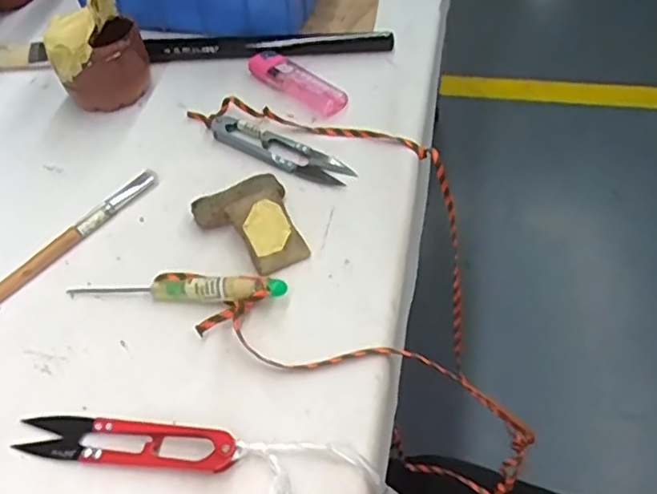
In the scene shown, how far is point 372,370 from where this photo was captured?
0.982 feet

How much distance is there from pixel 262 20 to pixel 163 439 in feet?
1.045

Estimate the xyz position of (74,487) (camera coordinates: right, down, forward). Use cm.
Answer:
(-10.8, 10.2, 27.0)

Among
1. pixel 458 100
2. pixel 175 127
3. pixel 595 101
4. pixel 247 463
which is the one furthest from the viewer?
pixel 458 100

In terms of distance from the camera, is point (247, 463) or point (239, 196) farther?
point (239, 196)

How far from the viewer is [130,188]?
1.254 ft

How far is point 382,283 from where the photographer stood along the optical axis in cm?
33.2

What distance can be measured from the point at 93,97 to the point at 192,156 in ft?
0.295

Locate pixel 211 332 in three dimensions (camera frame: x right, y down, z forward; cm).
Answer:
(-5.8, 4.3, 31.8)

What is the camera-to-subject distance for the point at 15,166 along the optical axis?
41.2 centimetres

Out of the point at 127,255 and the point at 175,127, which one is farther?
the point at 175,127

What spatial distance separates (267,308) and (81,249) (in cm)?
11.8

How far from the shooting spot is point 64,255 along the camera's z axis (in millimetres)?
356

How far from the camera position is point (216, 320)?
0.314 metres

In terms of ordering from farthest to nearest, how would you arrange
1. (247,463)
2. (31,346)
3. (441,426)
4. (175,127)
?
(441,426), (175,127), (31,346), (247,463)

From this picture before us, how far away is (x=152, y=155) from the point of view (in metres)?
0.411

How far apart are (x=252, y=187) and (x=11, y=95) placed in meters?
0.226

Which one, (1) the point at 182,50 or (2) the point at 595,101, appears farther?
(2) the point at 595,101

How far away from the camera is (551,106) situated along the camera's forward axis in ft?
4.700

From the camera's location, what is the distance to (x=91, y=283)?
0.344m

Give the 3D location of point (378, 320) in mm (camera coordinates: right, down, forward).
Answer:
(25, 37, 318)

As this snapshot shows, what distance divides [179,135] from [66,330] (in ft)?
0.508

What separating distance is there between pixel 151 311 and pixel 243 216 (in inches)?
2.78
